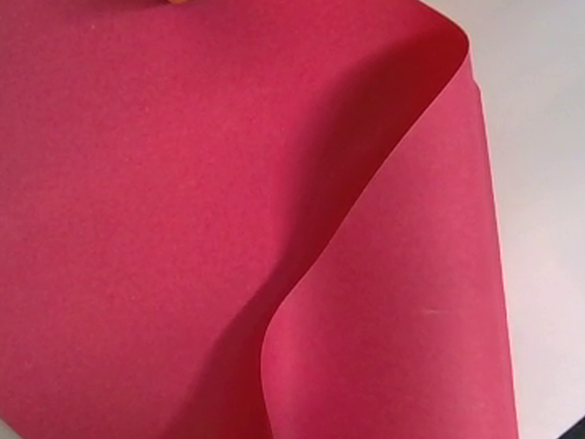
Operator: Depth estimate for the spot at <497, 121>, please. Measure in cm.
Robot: 12.1
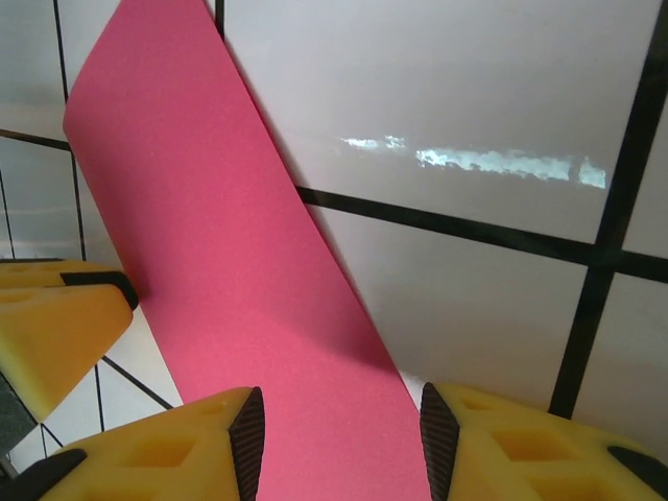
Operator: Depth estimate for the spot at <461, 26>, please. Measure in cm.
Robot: 7.5
